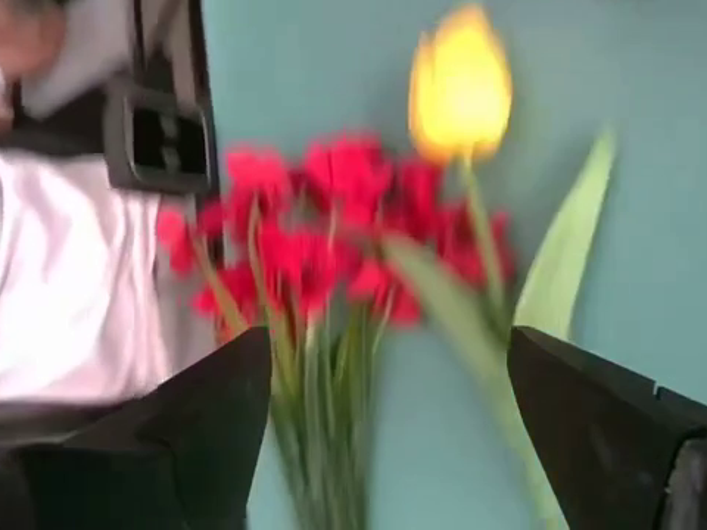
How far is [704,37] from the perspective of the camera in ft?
0.440

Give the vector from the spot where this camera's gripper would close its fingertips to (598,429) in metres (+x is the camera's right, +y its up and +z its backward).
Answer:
(0.027, -0.007, 0.035)

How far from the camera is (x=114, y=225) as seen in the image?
1.827 ft

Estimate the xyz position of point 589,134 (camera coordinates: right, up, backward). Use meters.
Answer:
(0.076, 0.042, -0.153)

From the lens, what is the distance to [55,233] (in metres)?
0.514

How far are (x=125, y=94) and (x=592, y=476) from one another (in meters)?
0.256

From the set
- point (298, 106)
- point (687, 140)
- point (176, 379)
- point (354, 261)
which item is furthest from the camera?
point (298, 106)

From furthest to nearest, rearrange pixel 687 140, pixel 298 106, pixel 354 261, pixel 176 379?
pixel 298 106 → pixel 354 261 → pixel 687 140 → pixel 176 379

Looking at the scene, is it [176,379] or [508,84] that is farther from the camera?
[508,84]

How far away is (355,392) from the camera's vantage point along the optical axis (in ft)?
0.666

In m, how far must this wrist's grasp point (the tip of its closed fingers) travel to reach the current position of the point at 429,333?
0.079

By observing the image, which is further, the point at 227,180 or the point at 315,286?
the point at 227,180

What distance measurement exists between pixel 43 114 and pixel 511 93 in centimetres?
56.6

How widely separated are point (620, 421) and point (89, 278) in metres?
0.598

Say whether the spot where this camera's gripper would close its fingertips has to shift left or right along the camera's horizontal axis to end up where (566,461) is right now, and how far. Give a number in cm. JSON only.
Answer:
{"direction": "right", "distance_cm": 2.6}

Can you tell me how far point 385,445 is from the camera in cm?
20.0

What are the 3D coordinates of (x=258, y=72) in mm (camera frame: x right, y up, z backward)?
(-51, 103, -256)

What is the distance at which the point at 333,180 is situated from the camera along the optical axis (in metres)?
0.186

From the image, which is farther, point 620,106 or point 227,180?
point 227,180

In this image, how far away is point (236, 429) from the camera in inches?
3.11

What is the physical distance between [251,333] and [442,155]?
104 millimetres

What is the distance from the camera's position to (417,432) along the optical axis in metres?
0.190

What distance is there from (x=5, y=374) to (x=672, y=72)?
678 mm

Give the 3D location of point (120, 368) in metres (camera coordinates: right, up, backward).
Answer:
(-0.308, -0.137, -0.628)

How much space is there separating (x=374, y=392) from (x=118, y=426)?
151mm

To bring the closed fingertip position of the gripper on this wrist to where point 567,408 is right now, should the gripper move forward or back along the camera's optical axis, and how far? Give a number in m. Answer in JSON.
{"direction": "back", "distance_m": 0.027}

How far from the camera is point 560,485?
0.085 metres
